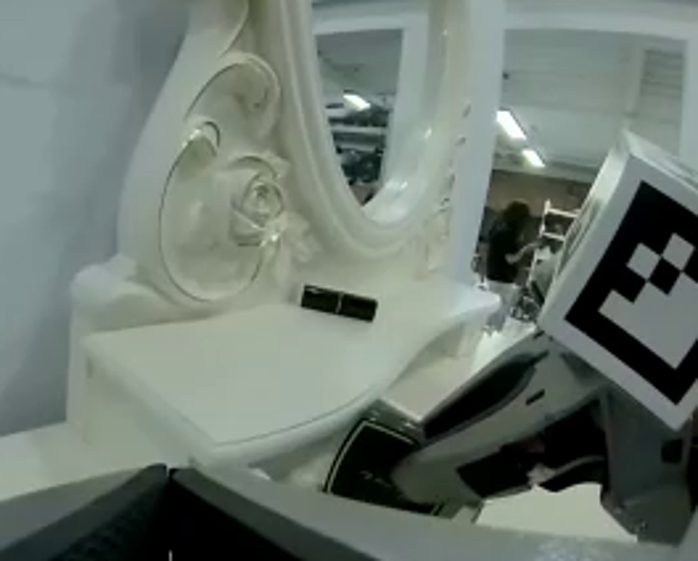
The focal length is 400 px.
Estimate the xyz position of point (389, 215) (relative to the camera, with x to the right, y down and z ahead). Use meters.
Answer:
(0.056, -0.086, 0.568)

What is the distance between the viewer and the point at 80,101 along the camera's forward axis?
22.1 cm

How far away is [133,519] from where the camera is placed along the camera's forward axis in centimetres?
7.4

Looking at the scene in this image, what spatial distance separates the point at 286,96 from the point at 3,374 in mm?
309

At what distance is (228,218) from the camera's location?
267mm

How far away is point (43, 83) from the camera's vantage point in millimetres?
194

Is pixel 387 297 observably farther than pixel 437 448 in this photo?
Yes

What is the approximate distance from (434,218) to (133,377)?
61.4cm

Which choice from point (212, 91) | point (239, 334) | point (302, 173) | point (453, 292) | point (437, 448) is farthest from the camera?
point (453, 292)

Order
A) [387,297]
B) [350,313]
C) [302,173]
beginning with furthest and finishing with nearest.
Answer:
[387,297] > [350,313] > [302,173]

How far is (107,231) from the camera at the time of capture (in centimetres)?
26.3

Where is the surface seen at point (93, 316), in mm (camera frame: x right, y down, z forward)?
(-152, 23, 208)

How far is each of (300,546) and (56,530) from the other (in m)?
0.05

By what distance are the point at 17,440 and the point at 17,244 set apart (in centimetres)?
14.4

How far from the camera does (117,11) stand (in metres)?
0.23

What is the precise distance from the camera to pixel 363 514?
8.7cm

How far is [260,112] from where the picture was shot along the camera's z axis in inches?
11.16

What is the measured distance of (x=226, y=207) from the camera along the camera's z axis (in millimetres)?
263

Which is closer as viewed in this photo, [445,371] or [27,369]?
[27,369]

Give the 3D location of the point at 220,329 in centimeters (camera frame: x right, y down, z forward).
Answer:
(-9.1, 3.7, 28.2)

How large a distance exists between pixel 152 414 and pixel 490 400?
0.615 feet

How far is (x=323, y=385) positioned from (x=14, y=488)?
0.20 m

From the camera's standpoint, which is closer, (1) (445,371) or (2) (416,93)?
(1) (445,371)
